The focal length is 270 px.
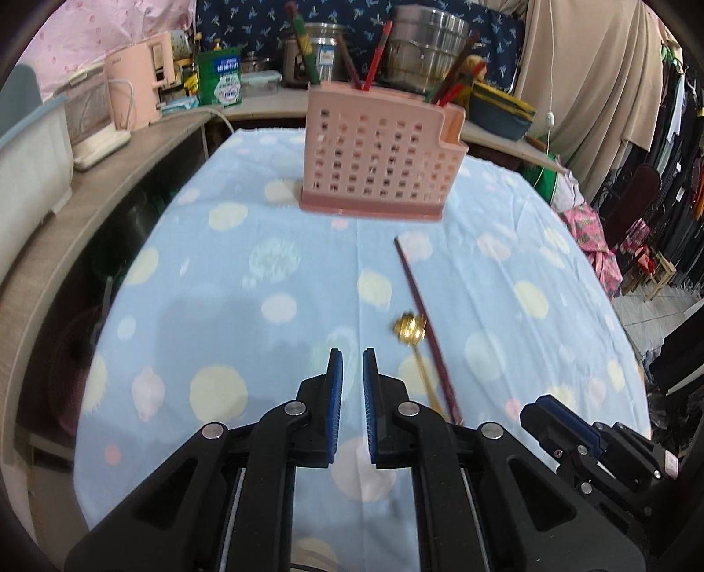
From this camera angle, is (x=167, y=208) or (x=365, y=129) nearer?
(x=365, y=129)

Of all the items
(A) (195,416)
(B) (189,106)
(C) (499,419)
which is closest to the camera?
(A) (195,416)

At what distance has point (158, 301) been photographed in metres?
0.20

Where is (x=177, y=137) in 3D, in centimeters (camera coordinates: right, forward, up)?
(-32.3, 36.5, 27.3)

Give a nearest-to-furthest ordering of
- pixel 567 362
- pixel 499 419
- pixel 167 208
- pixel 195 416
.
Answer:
pixel 195 416, pixel 499 419, pixel 567 362, pixel 167 208

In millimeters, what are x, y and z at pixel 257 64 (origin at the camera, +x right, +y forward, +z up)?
(-364, 725, 841)

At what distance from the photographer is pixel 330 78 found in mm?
722

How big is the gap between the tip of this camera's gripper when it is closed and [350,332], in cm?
8.6

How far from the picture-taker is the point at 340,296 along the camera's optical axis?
238 millimetres

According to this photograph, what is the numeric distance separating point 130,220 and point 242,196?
34.9 centimetres

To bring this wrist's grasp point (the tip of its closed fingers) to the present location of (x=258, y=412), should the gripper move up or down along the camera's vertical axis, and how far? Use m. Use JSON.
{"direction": "down", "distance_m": 0.054}

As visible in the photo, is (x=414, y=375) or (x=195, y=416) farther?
(x=414, y=375)

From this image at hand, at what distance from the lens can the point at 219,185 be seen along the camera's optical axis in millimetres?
321

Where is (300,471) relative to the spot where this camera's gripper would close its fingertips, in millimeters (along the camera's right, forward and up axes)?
(-34, 14, -87)

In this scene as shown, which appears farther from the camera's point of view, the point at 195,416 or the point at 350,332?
the point at 350,332

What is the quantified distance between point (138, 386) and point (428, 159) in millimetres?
353

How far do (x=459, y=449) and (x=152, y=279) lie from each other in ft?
0.94

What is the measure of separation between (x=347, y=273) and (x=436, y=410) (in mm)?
144

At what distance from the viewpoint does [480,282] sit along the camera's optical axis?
0.885ft

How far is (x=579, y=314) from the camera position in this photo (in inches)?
10.39

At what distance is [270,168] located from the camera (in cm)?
36.0

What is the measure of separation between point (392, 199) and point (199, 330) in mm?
244

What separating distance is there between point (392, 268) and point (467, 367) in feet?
0.39

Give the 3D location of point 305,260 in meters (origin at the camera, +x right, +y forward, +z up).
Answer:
(-0.046, 0.258, 0.024)

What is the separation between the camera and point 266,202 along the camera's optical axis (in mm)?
305

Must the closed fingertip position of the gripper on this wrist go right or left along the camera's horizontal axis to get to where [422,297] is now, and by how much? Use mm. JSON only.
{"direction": "right", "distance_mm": 65}

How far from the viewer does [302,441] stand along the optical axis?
6.7cm
